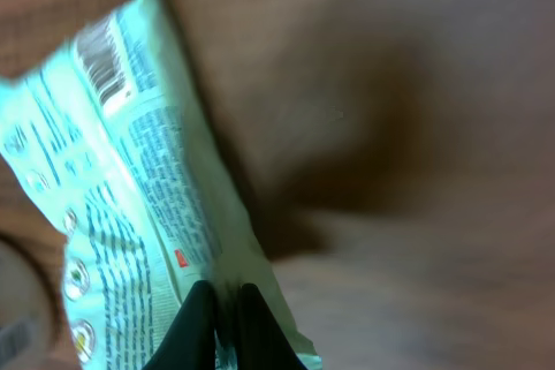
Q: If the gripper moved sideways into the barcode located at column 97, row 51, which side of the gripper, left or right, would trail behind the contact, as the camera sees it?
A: right
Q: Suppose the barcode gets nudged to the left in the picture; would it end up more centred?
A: no
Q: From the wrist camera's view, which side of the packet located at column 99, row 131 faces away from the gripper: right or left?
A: left
